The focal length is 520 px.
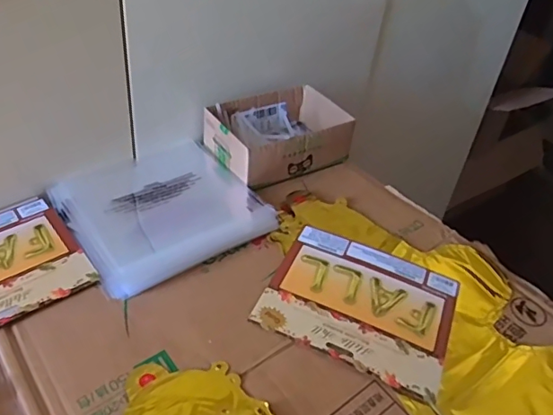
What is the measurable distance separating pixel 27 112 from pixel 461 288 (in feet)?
1.937

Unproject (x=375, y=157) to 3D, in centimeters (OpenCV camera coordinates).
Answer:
(25.9, -13.2, 136.0)

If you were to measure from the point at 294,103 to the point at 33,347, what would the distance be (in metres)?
0.522

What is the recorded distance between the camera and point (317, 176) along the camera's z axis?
2.478 ft

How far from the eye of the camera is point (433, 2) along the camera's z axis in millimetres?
1155

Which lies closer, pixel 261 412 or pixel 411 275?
pixel 261 412

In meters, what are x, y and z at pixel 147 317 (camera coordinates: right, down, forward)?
(-0.132, 0.112, 0.534)

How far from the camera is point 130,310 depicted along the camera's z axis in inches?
21.19

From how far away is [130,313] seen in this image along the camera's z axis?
0.535 meters

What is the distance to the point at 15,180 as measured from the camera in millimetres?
681

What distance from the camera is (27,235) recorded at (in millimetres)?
594

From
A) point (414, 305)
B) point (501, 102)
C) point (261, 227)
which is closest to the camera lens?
point (414, 305)

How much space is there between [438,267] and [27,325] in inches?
18.13

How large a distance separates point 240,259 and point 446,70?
915mm

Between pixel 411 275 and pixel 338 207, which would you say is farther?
pixel 338 207

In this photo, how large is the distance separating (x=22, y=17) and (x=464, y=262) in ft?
2.046

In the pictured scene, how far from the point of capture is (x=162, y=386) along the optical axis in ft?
1.567

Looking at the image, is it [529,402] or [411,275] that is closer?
[529,402]

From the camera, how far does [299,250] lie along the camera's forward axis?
62.8 cm

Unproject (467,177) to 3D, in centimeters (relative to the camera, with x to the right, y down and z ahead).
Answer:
(75.1, -12.2, 206.9)

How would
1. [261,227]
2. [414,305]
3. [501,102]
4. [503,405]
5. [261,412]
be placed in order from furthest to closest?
[501,102], [261,227], [414,305], [503,405], [261,412]

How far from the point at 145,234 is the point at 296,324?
0.682 feet

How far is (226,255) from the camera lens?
62.0 centimetres
